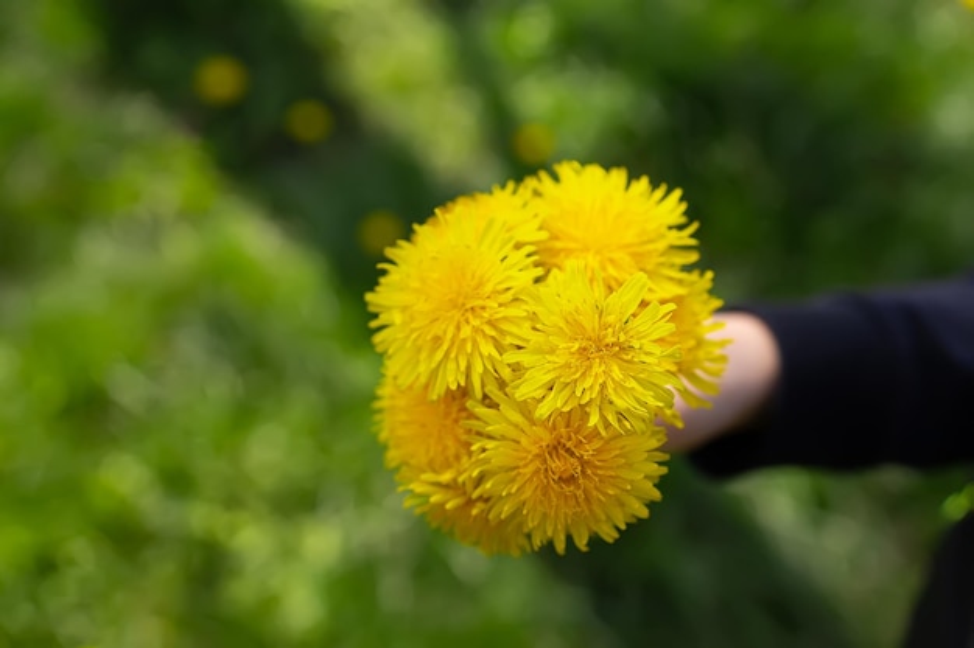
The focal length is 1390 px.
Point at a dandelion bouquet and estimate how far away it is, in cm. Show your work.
Pixel: (540, 355)
Edge pixels: (465, 541), (618, 171)
Size in pixels = sqrt((618 - 465)**2 + (541 - 171)**2) = 400 px
True size ~ 9.3 cm
Distance from the camera = focal length * true size / size in pixels = 1390 * 9.3 / 400 = 32.3 cm
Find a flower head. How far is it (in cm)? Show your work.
Pixel: (456, 294)
Edge pixels: (405, 386), (509, 193)
Size in pixels = sqrt((509 - 405)**2 + (386 - 193)**2) = 219 px
True size ~ 5.1 cm
Distance from the camera = focal length * true size / size in pixels = 1390 * 5.1 / 219 = 32.4 cm
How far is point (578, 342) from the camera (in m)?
0.309
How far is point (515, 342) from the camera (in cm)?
31.4
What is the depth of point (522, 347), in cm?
31.7
